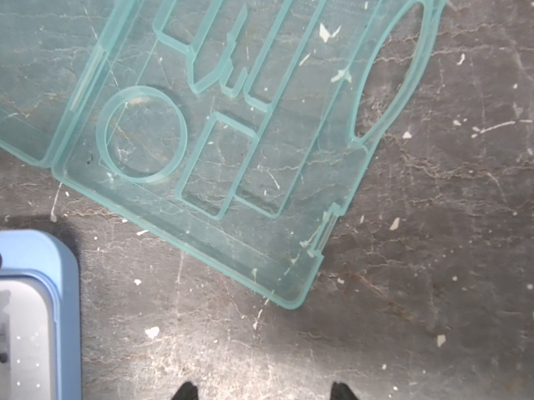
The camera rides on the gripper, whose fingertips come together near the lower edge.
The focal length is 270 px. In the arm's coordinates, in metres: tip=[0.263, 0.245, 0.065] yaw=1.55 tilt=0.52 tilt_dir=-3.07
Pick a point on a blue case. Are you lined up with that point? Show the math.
Blue case: pixel (35, 255)
Spot straight below the gripper: (275, 343)
Gap right in the picture ≈ -0.122 m
Gap up in the picture ≈ 0.043 m
Picture right, in the arm's axes = (cos(yaw), sin(yaw)) = (cos(1.55), sin(1.55)) = (0.021, 1.000)
Picture up, in the arm's axes = (-sin(yaw), cos(yaw)) = (-1.000, 0.021)
Move = gap right × picture right + gap up × picture up = -0.122 × (0.021, 1.000) + 0.043 × (-1.000, 0.021) = (-0.046, -0.121) m
New position = tip + move = (0.263, 0.245) + (-0.046, -0.121) = (0.217, 0.124) m
Distance to move = √((-0.046)² + (-0.121)²) = 0.129 m
Lined up (within 0.02 m)? 0.129 ≥ 0.02, so no
